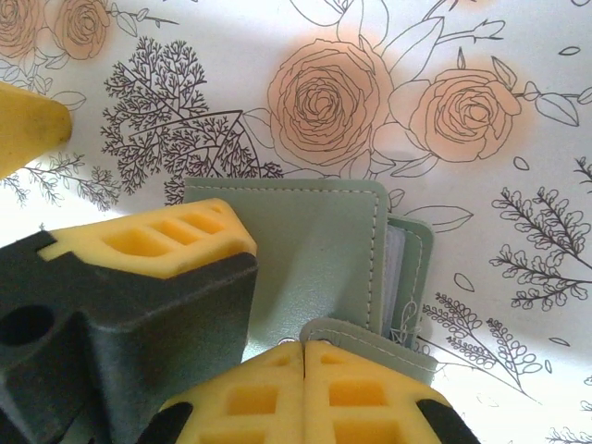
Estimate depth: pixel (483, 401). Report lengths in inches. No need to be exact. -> 4 inches
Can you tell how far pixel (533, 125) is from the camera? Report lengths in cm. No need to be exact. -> 10 centimeters
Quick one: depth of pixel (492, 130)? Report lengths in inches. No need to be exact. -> 4 inches
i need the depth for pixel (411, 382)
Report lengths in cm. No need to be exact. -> 7 centimeters
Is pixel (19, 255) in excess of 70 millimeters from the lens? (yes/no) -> no
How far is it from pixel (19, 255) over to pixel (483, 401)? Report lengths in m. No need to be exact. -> 0.12 meters
